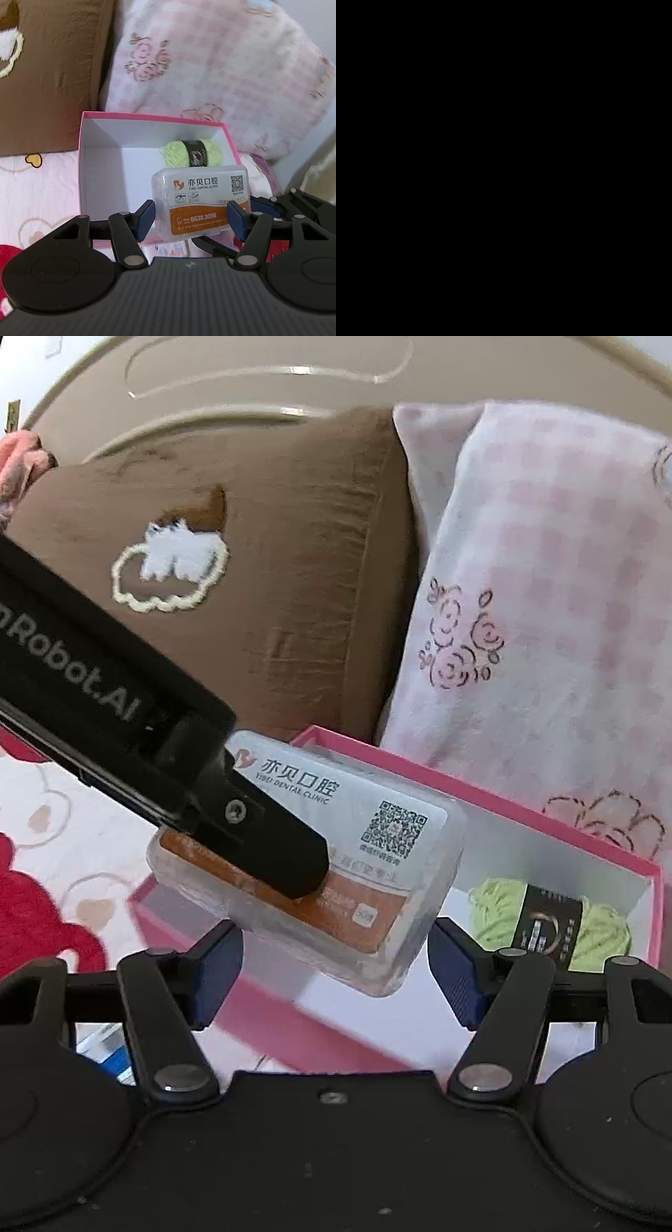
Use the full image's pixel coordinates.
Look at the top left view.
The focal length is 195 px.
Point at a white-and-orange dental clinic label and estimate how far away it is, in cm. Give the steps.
Pixel: (201, 203)
Edge pixels: (204, 171), (212, 228)
Span in pixels = sqrt((212 - 204)^2 + (228 - 171)^2) = 58 px
Actual span: about 4.7 cm
Depth = focal length * actual span / span in pixels = 195 * 4.7 / 58 = 15.8 cm
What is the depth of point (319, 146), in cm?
77.4
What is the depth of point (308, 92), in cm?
40.4
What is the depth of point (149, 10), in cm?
22.6
